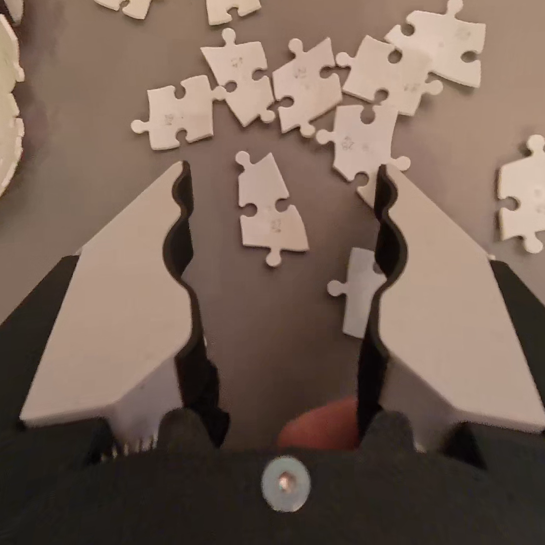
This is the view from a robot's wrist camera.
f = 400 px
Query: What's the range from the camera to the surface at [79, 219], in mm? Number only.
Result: 172
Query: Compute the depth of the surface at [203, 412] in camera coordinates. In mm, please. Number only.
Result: 159
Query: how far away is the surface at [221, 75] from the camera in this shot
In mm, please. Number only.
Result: 159
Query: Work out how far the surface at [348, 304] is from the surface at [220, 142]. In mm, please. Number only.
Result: 82
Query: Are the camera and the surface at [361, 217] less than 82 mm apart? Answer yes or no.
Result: no
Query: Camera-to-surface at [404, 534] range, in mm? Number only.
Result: 51
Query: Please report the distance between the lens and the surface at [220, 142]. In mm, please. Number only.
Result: 161
